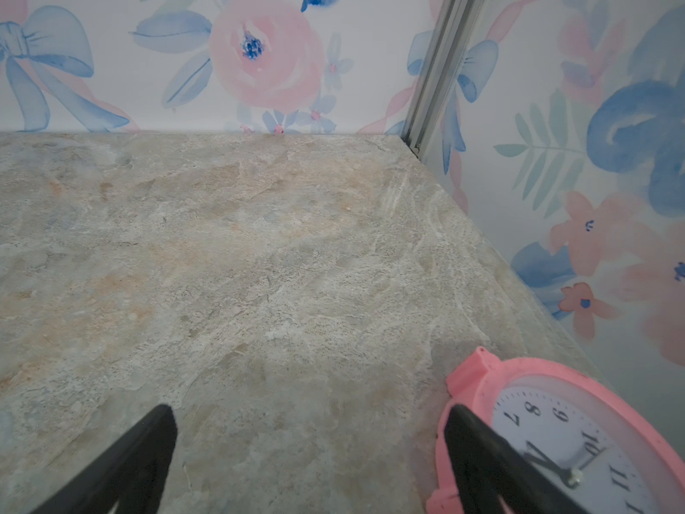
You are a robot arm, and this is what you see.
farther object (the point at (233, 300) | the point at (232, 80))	The point at (232, 80).
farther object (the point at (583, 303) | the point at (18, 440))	The point at (583, 303).
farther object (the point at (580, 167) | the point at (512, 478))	The point at (580, 167).
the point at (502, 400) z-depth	16.7 centimeters.
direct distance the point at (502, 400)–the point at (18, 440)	25.5 centimeters.
